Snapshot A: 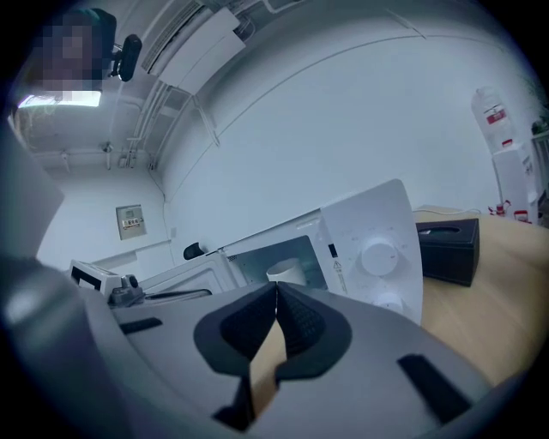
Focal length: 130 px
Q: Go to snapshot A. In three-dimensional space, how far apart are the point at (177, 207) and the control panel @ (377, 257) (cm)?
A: Approximately 255.6 centimeters
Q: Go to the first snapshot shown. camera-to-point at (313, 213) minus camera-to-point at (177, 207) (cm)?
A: Approximately -170.5 centimeters
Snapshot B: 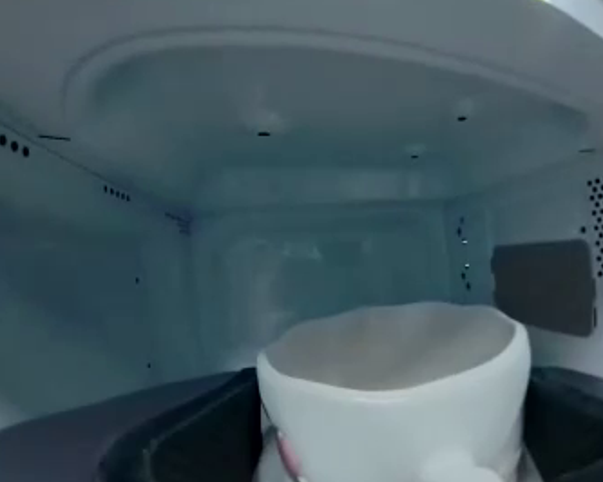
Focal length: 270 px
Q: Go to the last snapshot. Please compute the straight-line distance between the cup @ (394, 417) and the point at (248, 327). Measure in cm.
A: Approximately 24.4 centimeters
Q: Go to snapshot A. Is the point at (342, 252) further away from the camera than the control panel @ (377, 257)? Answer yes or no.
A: Yes
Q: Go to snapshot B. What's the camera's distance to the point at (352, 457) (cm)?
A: Approximately 6.9 centimeters
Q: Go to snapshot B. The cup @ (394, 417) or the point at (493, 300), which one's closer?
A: The cup @ (394, 417)
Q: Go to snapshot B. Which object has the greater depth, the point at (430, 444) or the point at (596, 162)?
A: The point at (596, 162)
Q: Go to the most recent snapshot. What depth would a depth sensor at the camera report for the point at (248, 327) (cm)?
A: Approximately 29.0 centimeters
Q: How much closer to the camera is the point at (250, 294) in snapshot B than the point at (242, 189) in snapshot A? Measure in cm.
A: 94.1 centimeters
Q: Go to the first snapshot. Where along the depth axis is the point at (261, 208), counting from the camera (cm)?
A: Approximately 116.6 centimeters
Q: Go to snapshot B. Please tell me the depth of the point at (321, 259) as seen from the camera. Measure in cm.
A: Approximately 29.4 centimeters
